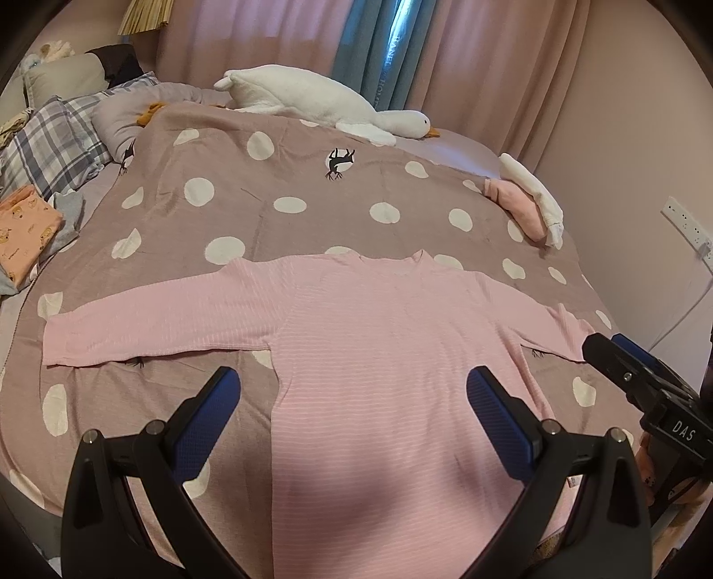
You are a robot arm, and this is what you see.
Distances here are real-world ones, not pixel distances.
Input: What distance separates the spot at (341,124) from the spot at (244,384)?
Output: 72.7 cm
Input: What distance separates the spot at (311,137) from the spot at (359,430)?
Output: 63.6 cm
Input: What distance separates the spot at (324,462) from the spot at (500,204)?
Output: 73.9 cm
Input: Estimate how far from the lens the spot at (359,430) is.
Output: 25.1 cm
